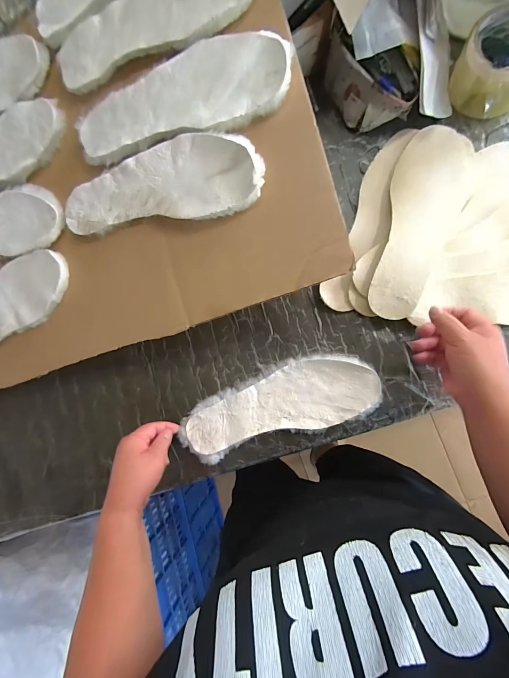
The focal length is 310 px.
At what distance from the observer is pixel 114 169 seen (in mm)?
408

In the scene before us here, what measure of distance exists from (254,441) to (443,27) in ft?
2.02

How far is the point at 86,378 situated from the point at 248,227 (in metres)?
0.38

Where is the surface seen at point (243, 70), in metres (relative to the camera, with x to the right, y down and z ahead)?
(-0.012, -0.294, 0.341)

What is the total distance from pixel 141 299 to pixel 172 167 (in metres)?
0.18

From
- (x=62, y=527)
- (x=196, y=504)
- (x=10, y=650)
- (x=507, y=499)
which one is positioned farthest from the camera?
(x=196, y=504)

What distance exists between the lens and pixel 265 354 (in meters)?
0.48

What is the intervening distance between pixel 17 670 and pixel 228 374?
1.957 ft

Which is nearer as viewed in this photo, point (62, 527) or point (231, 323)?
point (231, 323)

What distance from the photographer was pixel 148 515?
82.7 cm

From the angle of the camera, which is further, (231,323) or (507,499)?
(231,323)

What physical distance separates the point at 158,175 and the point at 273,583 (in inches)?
17.09

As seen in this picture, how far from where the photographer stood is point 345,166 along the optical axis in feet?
1.55

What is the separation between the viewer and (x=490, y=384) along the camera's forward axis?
320 mm

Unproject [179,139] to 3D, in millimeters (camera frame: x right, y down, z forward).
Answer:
(-91, -241, 376)

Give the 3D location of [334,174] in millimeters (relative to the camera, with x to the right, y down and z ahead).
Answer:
(122, -252, 475)

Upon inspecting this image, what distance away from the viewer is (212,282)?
396mm

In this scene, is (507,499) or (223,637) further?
(507,499)

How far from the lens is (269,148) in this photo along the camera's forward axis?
0.35 metres

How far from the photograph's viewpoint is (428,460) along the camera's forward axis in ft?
2.44

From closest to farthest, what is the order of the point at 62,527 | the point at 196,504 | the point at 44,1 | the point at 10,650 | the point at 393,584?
the point at 393,584, the point at 44,1, the point at 10,650, the point at 62,527, the point at 196,504

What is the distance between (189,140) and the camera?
14.62 inches

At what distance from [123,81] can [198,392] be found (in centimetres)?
43.0
